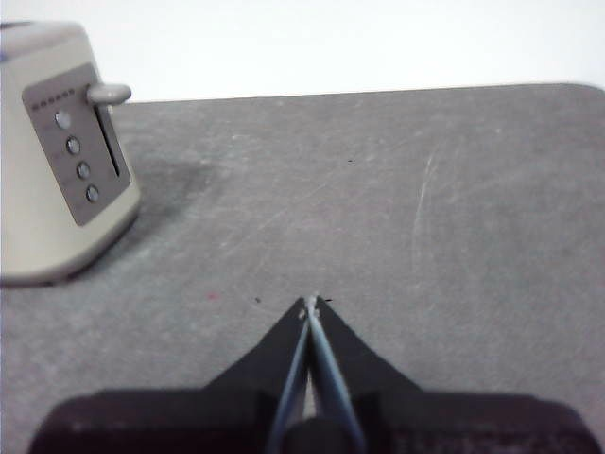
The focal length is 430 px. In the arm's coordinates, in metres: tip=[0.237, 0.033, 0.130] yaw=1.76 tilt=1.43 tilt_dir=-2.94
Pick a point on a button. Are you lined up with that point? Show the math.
Button: at (73, 146)
Going straight down, the gripper lands: below the picture
Offset right in the picture ≈ -0.183 m
Offset up in the picture ≈ 0.222 m
Picture right, in the arm's axes = (cos(yaw), sin(yaw)) = (cos(1.76), sin(1.76)) = (-0.188, 0.982)
Picture up, in the arm's axes = (-sin(yaw), cos(yaw)) = (-0.982, -0.188)
Move = offset right · picture right + offset up · picture up = -0.183 · (-0.188, 0.982) + 0.222 · (-0.982, -0.188) = (-0.184, -0.221) m
Target = tip + move = (0.237, 0.033) + (-0.184, -0.221) = (0.053, -0.188) m
Length of the move = √((-0.184)² + (-0.221)²) = 0.288 m
Lined up (within 0.02 m)? 0.288 ≥ 0.02, so no
